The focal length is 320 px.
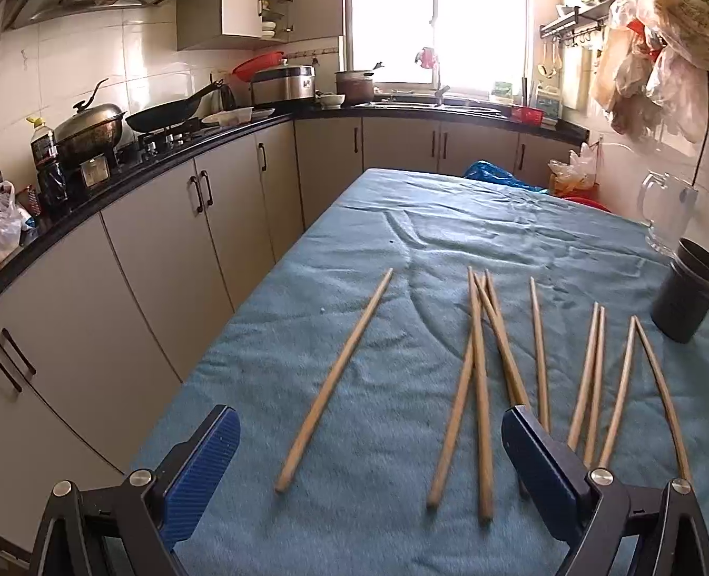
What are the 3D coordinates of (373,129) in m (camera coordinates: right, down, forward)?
(0.080, -0.754, 1.408)

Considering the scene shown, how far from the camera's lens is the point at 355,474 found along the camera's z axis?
163 mm

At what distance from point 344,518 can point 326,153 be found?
1616mm

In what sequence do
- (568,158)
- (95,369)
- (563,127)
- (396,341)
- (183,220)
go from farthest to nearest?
(563,127) → (568,158) → (183,220) → (95,369) → (396,341)

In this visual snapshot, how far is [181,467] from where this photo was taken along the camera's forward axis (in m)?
0.068

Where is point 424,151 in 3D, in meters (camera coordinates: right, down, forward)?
(0.320, -0.647, 1.401)

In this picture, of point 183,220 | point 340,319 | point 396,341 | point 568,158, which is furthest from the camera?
point 568,158

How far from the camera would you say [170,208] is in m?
0.843

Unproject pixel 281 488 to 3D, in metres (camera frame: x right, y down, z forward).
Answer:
(-0.042, 0.110, 0.152)

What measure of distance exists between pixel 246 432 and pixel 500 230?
0.398 meters

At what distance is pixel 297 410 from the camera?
200 mm

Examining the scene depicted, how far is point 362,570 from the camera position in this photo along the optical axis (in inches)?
4.54

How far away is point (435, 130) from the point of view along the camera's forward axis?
1331 mm

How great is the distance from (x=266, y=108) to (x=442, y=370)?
1.641 metres

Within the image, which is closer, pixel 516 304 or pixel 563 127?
pixel 516 304

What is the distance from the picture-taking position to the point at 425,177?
0.602 metres

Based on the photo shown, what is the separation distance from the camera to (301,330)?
262 mm

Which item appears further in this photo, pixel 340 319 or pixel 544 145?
pixel 544 145

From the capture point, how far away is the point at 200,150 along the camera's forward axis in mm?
912

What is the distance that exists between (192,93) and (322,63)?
828mm

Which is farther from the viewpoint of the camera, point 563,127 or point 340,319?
point 563,127

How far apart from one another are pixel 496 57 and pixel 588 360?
6.594ft

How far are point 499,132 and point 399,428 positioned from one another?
146.6cm
